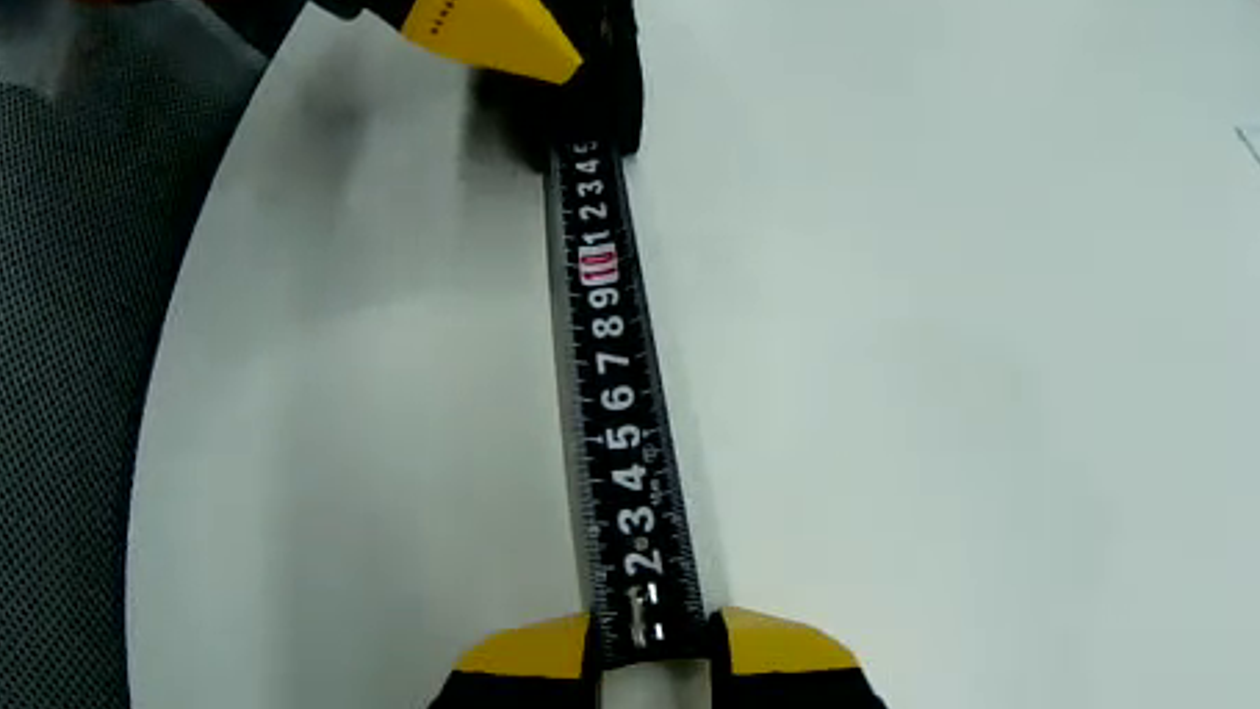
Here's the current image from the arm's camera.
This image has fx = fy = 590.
What's the range from the camera to the numbered black blade?
[A] 11cm
[B] 7cm
Answer: A
What's the actual width across the numbered black blade?
[A] 1cm
[B] 2cm
Answer: B
